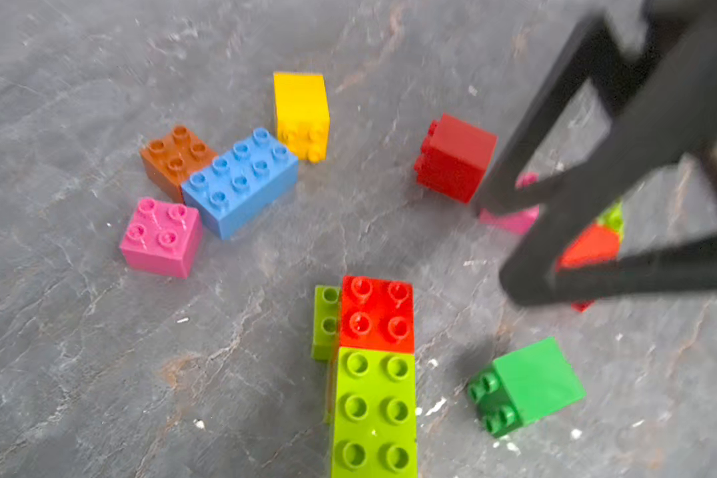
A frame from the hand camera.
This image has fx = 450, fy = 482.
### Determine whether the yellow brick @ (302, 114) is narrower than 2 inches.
yes

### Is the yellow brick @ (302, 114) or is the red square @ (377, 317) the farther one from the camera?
yellow brick

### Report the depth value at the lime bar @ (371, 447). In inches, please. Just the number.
6.6

